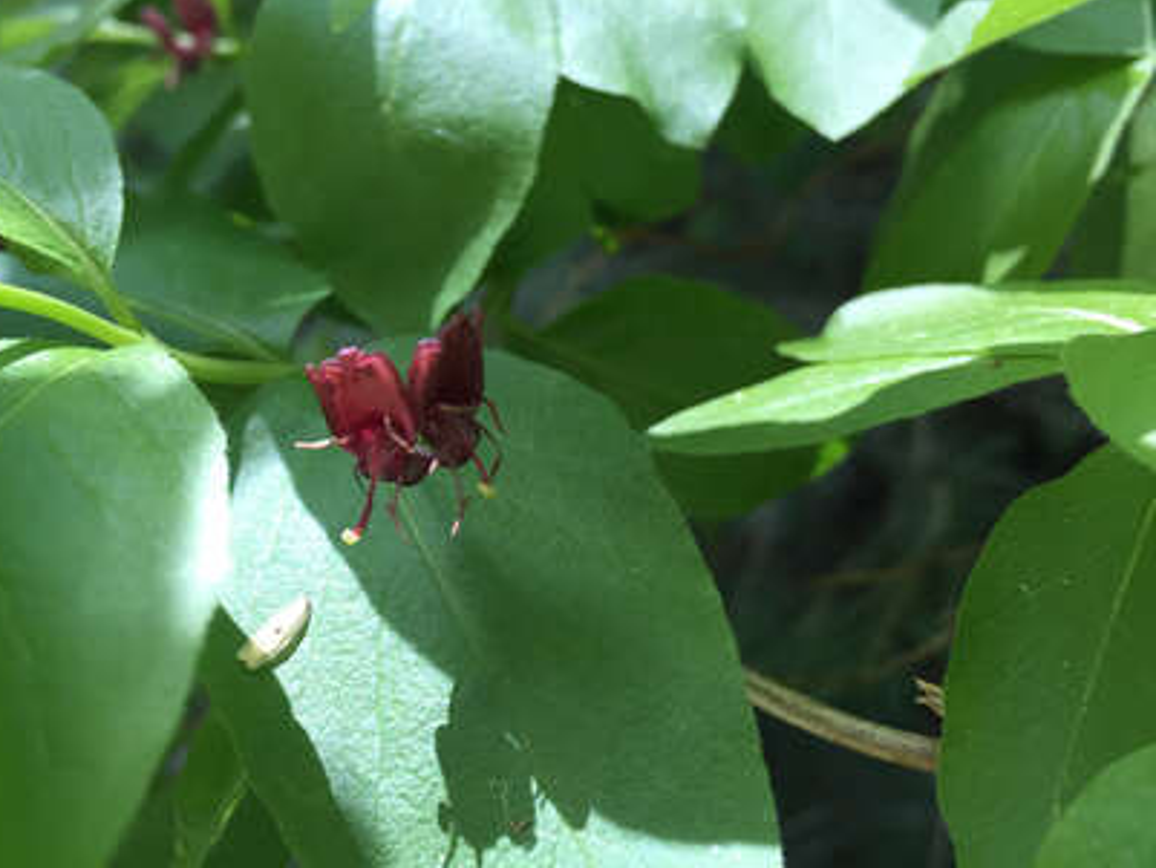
The pair of red blooms at (407, 413) appears at a camera distance of 0.126 metres.
The distance from the green leaf at (837, 402) to the red petal at (361, 393) is 0.028 metres.
The distance between the lens and the red petal at (361, 393) is 0.126 metres.
The scene depth at the dark red flower at (454, 399) is 0.128 metres.
Seen from the camera, the green leaf at (837, 402) lies at a depth of 0.125 metres.
The distance separating the green stem at (99, 327) and the dark red flower at (454, 399) is roughly 0.023 metres.
